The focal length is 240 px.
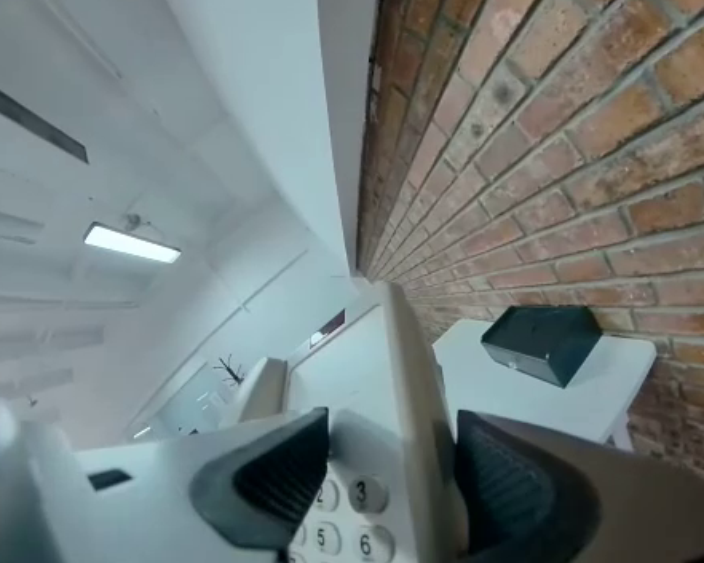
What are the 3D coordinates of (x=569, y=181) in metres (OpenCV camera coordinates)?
(0.292, -0.146, 0.241)

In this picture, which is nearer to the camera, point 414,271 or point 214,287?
point 414,271

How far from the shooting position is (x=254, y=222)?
352.2cm

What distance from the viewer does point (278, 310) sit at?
3.42 metres

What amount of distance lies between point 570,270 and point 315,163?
76.0 centimetres

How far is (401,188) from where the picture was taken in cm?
71.1

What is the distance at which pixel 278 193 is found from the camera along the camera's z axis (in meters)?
3.57

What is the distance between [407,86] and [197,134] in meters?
2.33

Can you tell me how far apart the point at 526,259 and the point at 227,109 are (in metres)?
2.48

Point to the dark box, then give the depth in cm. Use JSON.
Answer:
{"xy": [543, 337], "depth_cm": 37.1}

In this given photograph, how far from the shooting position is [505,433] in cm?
5.6

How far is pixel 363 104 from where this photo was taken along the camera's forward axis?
47.2cm

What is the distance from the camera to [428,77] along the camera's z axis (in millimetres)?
332

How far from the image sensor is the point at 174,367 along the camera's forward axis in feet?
10.92

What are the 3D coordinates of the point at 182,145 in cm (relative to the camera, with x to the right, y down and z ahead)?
(-156.1, -122.6, 186.9)

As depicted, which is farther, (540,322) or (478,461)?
(540,322)

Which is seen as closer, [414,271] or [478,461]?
[478,461]

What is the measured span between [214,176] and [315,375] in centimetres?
304.9
